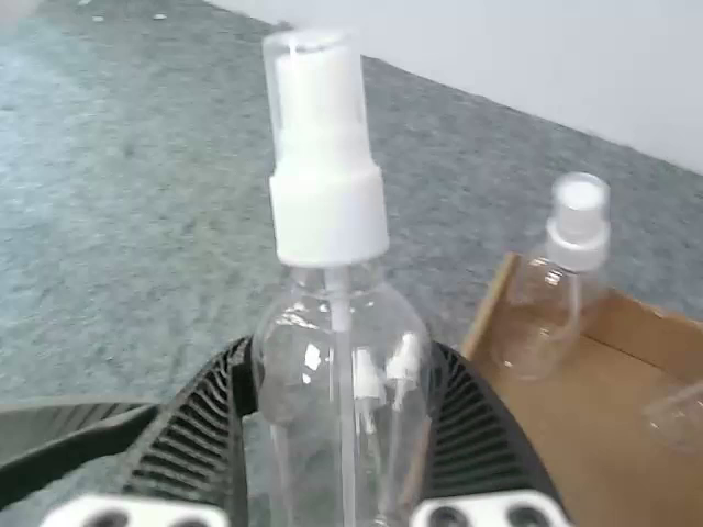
[INFO] measured depth of point (344, 181) (cm): 10
[INFO] nearer of the capped bottle near (331, 342) and the open brown cardboard box near (615, 440): capped bottle
[INFO] greater camera distance (point (78, 290), point (200, 168)): point (200, 168)
[INFO] point (611, 389) depth value (cm): 35
[INFO] 3D distance between the open brown cardboard box near (615, 440) and point (78, 290) (cm): 41
[INFO] point (493, 239) depth value (cm): 43
[INFO] point (73, 167) distance from lens (cm): 47
